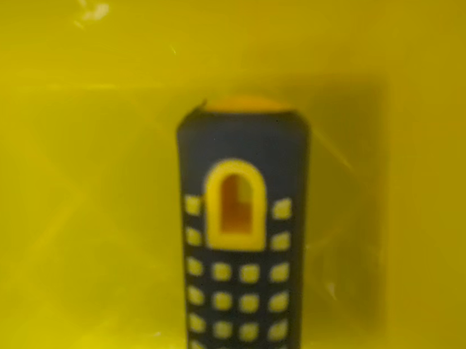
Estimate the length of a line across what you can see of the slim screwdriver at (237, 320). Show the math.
Physical span: about 2.3 cm
Opposite edges: (185, 319), (301, 322)
Span in the image = sqrt((301 - 185)^2 + (322 - 319)^2) = 116 px
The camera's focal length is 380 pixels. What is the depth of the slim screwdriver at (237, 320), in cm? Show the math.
Distance = focal length * physical span / span in the image = 380 * 2.3 / 116 = 7.5 cm
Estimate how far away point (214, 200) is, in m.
0.067
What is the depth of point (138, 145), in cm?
11.8
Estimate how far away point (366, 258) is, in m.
0.125
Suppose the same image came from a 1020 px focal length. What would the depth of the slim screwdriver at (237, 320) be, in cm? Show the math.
Distance = focal length * physical span / span in the image = 1020 * 2.3 / 116 = 20.2 cm
